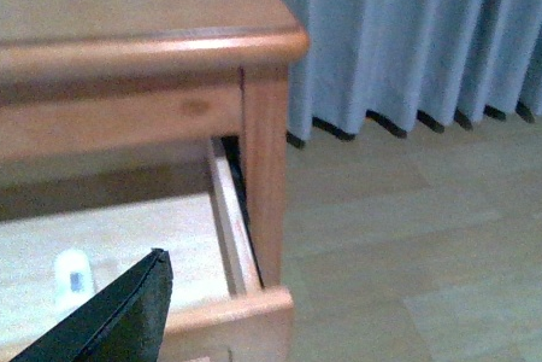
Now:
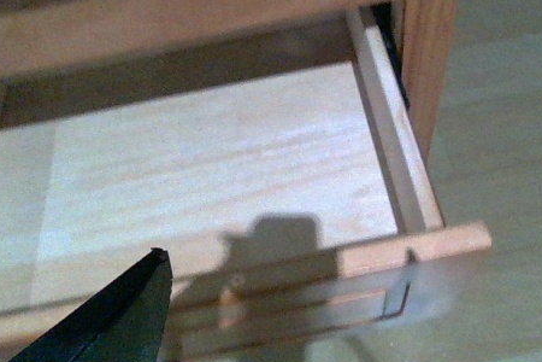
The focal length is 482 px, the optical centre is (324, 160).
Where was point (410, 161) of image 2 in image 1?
[242, 256]
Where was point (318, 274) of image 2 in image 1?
hidden
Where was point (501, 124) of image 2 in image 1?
[357, 269]
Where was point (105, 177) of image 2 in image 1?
out of view
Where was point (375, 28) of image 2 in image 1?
[223, 158]
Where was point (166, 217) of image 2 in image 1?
[8, 327]
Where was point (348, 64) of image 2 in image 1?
[206, 194]
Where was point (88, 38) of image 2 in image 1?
out of view
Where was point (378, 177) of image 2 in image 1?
[224, 286]
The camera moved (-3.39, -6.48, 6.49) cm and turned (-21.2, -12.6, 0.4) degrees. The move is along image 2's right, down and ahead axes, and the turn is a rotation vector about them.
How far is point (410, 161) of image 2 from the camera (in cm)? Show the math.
Match in image 1: (242, 256)
Lens distortion: small
Without the rotation = (242, 256) rotated by (21.2, 12.6, -0.4) degrees = (350, 75)
Disparity in y = 75 - 161 = -86 px
Pixels from centre = 75 - 160 = -85 px
Depth = (focal length · move down - pixels from centre · move ahead) / disparity = (482 · (-6.48) - (-85) · 6.49) / (-86) = (-3123.36 - (-551.65)) / (-86) = -2571.71 / (-86) = 29.9 cm
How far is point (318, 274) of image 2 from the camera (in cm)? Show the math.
Match in image 1: hidden, so can't triangulate
Estimated depth ≈ 23.3 cm
